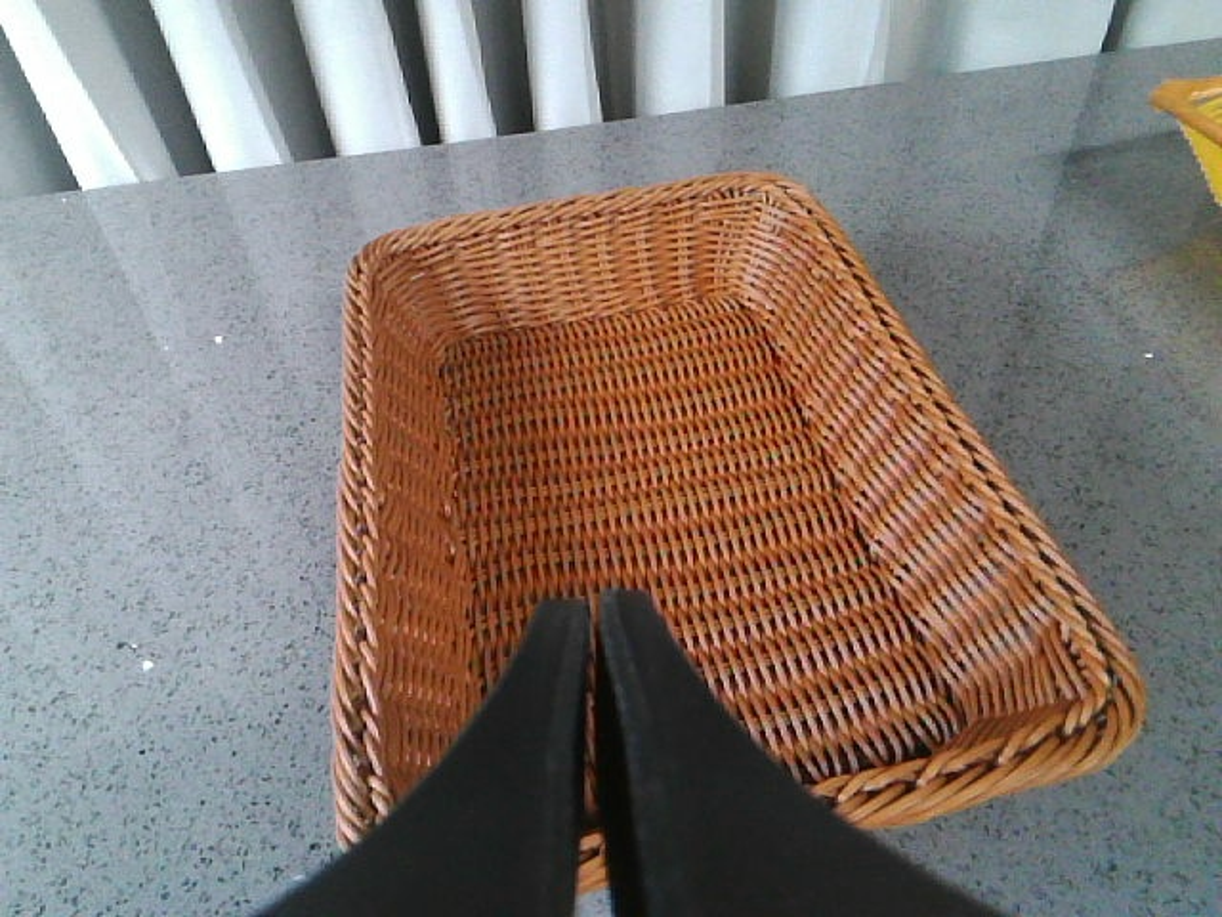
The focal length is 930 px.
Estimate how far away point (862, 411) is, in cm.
40.5
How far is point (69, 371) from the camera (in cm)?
51.7
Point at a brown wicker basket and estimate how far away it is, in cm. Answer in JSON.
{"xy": [659, 390], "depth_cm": 45.9}
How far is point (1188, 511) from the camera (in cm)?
40.3
